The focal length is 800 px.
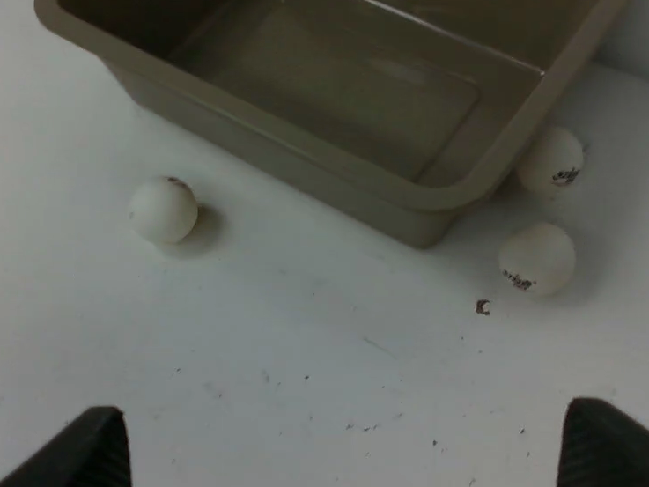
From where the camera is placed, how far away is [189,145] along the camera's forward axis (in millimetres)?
536

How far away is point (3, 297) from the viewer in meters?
0.48

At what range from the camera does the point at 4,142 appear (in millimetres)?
547

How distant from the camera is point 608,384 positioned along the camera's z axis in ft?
1.41

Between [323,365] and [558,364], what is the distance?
0.422 feet

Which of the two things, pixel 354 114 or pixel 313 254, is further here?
pixel 354 114

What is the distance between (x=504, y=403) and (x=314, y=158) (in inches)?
6.49

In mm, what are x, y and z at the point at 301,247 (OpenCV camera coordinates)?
(-14, 3, 487)

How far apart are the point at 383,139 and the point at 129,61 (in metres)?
0.17

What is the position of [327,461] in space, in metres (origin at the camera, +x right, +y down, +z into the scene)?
(0.001, 0.114, 0.414)

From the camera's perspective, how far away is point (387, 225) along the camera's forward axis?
18.40 inches

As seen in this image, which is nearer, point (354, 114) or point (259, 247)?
point (259, 247)

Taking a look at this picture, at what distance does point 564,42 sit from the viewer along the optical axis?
0.53 meters

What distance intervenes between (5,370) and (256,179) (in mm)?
190

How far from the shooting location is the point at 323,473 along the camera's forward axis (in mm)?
411

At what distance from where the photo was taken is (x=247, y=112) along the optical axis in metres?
0.43

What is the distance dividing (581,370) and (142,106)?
1.100ft

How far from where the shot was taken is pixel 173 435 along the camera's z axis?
1.396 ft

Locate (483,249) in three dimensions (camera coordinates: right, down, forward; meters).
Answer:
(0.096, 0.004, 0.480)

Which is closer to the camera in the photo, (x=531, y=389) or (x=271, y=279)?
(x=531, y=389)

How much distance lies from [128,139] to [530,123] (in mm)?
273

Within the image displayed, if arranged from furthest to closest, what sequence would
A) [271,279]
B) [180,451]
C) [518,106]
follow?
[518,106] > [271,279] > [180,451]

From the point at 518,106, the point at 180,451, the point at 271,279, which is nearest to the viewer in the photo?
the point at 180,451
